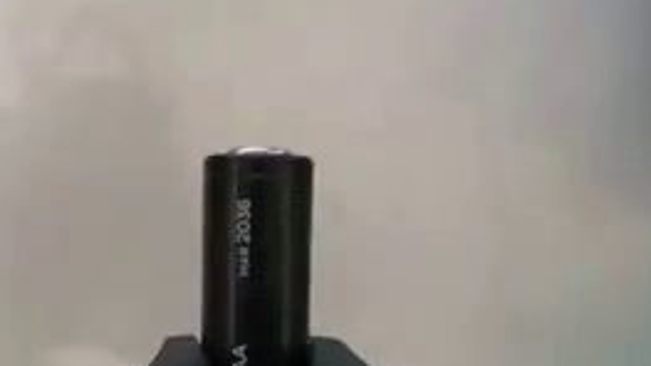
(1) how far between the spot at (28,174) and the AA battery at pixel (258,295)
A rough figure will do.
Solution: 9 centimeters
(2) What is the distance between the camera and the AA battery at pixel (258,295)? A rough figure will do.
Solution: 9 centimeters
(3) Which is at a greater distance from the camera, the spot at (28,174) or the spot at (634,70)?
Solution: The spot at (634,70)
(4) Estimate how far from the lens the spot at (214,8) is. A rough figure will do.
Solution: 17 centimeters
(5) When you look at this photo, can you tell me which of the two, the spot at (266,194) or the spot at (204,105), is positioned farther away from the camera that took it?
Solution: The spot at (204,105)
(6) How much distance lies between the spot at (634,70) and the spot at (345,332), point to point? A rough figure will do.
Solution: 9 centimeters
